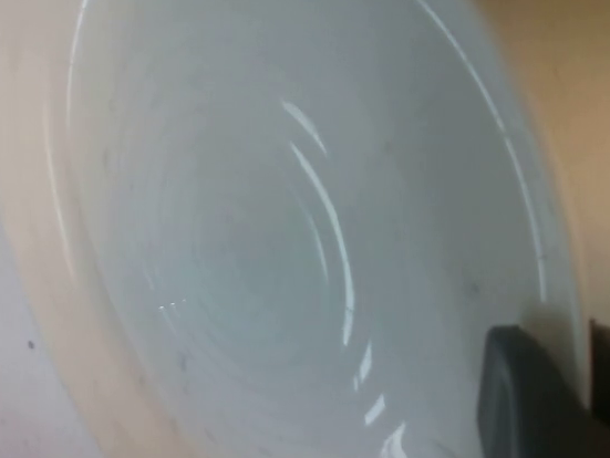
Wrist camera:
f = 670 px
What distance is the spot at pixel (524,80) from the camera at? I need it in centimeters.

around 15.0 cm

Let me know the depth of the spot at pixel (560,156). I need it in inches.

around 5.8 in

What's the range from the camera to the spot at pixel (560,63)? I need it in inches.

around 5.7 in

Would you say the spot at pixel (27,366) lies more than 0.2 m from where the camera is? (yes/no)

yes

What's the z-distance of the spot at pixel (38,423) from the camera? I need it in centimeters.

around 28.2 cm

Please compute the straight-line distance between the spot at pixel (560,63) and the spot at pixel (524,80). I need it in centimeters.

around 0.8 cm

